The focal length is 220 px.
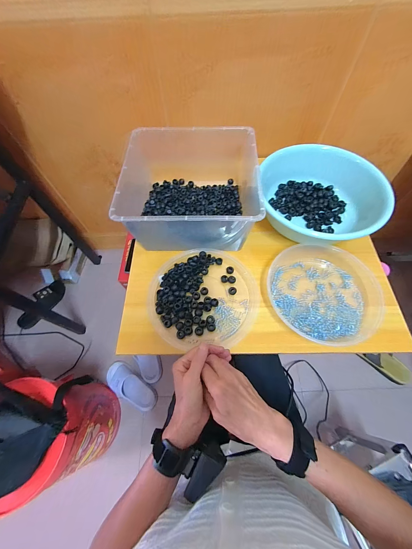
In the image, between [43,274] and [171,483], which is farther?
[43,274]

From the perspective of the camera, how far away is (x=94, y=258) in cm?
108.7

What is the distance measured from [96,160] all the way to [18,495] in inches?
33.94

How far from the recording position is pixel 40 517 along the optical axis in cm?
80.3

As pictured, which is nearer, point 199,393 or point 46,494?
point 199,393

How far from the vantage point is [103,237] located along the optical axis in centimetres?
111.8

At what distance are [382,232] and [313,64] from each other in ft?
2.608

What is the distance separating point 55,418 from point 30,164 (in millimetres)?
738

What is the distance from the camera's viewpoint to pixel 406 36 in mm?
485

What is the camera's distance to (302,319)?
0.462 m

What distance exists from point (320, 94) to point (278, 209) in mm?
304

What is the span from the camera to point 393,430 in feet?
2.558

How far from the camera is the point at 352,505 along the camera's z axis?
249mm

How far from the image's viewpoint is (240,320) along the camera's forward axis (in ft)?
1.529

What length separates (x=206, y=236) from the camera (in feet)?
1.808

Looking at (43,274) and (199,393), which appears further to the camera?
(43,274)

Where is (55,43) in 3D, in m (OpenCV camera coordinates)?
(-0.322, -0.494, 0.475)

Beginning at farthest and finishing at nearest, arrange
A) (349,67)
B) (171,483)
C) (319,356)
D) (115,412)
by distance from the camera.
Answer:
(319,356)
(115,412)
(349,67)
(171,483)

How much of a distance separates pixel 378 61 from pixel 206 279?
65.1 cm

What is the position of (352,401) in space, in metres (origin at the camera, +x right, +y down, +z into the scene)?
(0.547, 0.472, 0.830)

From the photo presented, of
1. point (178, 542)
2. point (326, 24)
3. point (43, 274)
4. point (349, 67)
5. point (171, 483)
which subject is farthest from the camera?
point (43, 274)

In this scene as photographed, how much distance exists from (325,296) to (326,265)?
78 millimetres

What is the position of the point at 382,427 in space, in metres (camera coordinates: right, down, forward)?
(0.627, 0.545, 0.789)
